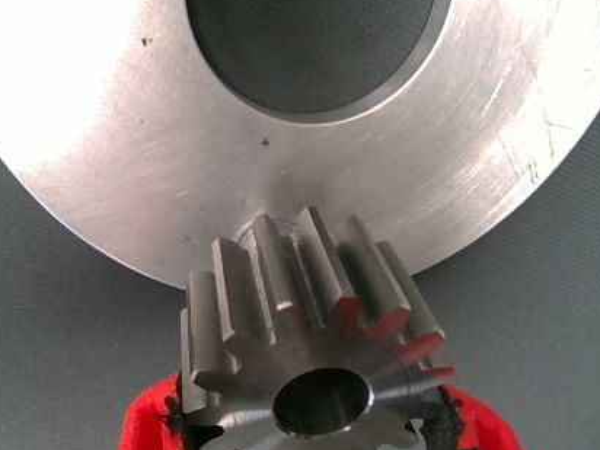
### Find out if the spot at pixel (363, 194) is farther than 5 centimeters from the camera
yes

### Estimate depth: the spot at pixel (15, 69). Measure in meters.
about 0.097 meters

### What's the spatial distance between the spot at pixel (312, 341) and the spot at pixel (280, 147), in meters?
about 0.048 meters

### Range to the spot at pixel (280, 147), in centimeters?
about 11.4 centimeters

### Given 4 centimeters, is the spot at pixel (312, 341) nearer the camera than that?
no

